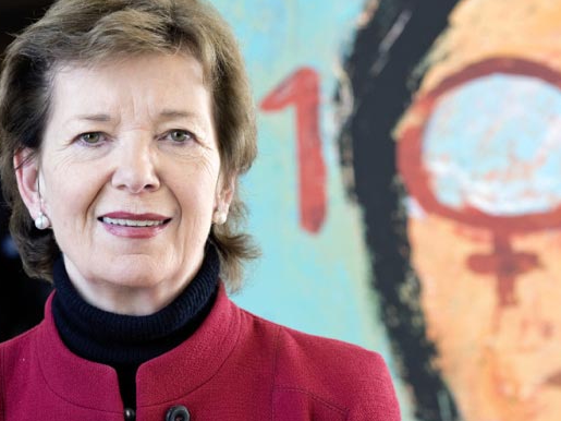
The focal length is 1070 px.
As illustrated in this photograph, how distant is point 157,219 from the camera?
1.57 m

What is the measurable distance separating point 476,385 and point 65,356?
2.18 meters

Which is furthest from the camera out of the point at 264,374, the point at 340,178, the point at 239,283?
the point at 340,178

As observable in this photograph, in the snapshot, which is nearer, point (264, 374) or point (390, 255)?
point (264, 374)

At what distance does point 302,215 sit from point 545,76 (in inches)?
36.3

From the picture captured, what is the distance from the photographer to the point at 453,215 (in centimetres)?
349

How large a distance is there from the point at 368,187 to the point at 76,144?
1.98m

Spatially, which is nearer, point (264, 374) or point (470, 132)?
point (264, 374)

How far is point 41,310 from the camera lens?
4408 millimetres

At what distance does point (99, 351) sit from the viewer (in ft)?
5.25

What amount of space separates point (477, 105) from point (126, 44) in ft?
6.96

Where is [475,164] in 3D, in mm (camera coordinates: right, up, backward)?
(641, 152, -3487)

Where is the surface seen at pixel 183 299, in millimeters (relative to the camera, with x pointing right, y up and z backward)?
(-149, -136, -1640)

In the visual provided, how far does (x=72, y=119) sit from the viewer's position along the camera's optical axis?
1566mm

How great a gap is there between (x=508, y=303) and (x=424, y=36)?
0.92 metres

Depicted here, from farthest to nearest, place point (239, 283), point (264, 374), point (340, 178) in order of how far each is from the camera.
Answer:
point (340, 178), point (239, 283), point (264, 374)

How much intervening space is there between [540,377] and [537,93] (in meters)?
0.94

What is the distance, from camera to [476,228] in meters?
3.49

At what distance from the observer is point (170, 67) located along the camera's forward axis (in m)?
1.59

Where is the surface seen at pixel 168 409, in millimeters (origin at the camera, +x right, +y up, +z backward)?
(-160, -283, -1525)

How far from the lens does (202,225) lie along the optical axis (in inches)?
64.5

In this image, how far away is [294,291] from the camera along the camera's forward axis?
11.3ft

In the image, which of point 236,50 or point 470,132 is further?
point 470,132
